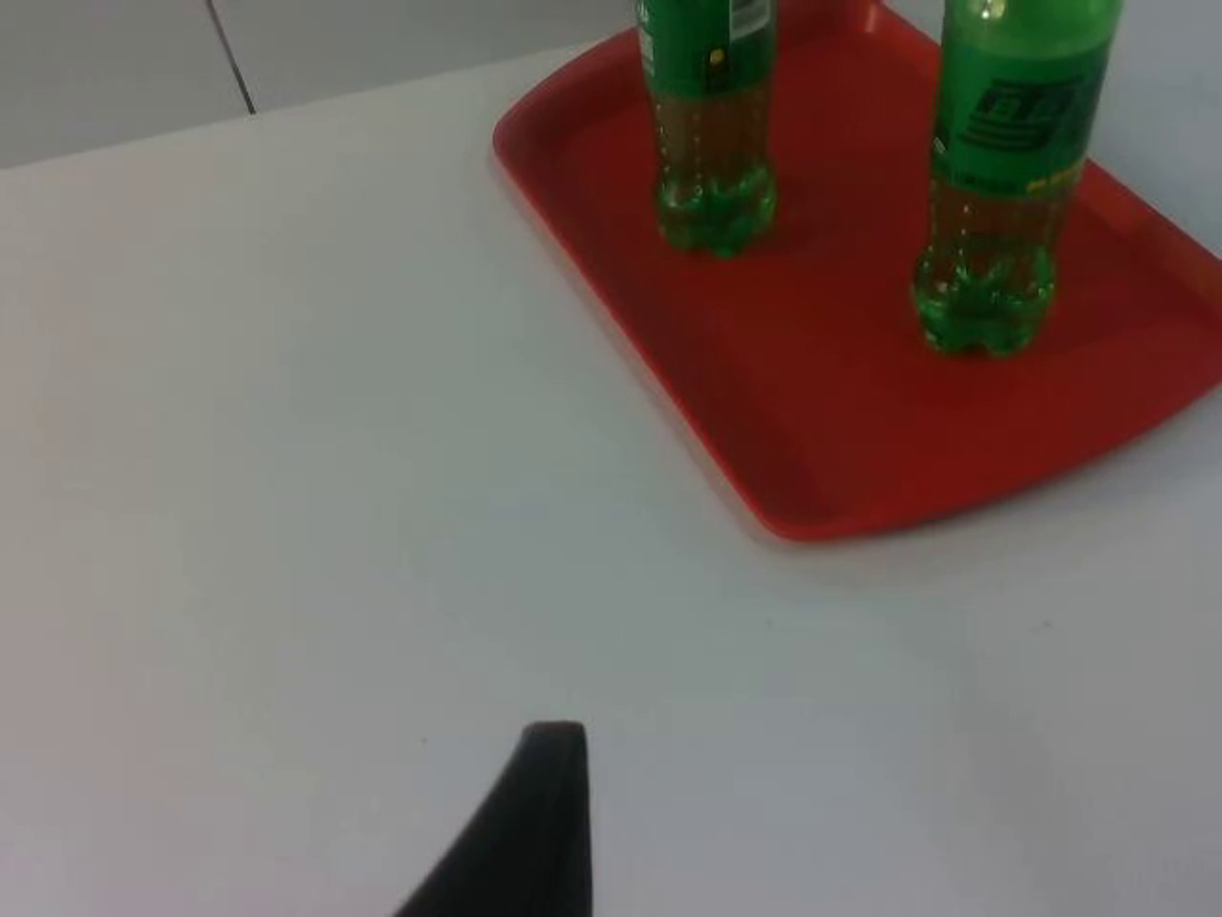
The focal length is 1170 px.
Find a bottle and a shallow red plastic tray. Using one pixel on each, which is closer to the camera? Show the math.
Bottle: pixel (1024, 62), depth ~ 41.4 cm
Shallow red plastic tray: pixel (787, 348), depth ~ 54.7 cm
Depths: 41.4 < 54.7
Closer: bottle
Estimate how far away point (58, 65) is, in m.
0.652
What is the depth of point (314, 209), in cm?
64.9
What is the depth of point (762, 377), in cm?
53.7
